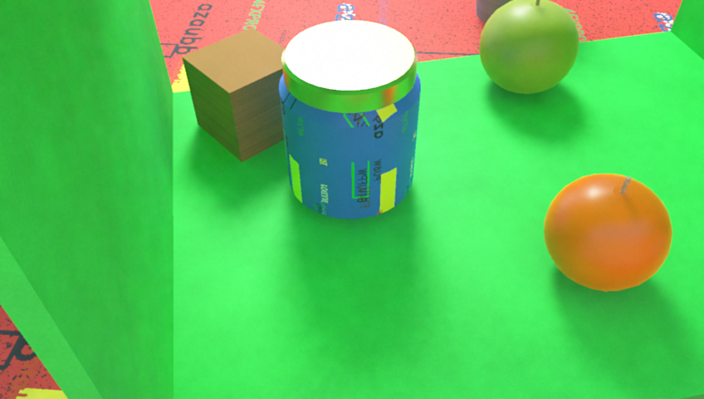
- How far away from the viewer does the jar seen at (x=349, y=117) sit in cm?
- Along the camera's viewing axis, the jar seen at (x=349, y=117) is 31.6 cm out.
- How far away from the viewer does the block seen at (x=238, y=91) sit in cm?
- Along the camera's viewing axis, the block seen at (x=238, y=91) is 37.6 cm out.
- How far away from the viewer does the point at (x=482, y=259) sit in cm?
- Along the camera's viewing axis, the point at (x=482, y=259) is 35.0 cm out.
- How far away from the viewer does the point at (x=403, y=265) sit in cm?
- Along the camera's viewing axis, the point at (x=403, y=265) is 34.7 cm out.
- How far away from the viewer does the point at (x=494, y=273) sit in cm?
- Along the camera's viewing axis, the point at (x=494, y=273) is 34.3 cm out.
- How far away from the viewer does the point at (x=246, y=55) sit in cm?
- Along the camera's viewing axis, the point at (x=246, y=55) is 40.2 cm out.
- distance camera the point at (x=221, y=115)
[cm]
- The camera is separated from the point at (x=221, y=115) by 39.9 cm.
